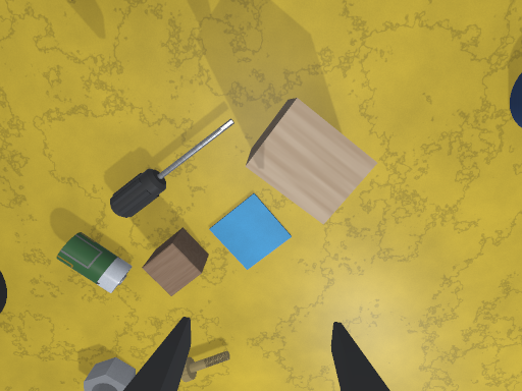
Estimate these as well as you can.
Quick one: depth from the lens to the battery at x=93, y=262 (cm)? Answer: ~24.7 cm.
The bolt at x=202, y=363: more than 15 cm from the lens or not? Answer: Yes.
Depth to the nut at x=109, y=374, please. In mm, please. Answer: ~284 mm.
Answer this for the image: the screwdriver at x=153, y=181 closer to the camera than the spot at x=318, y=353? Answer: Yes.
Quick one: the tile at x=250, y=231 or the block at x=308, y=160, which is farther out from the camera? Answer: The tile.
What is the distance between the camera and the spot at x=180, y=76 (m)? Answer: ~0.230 m.
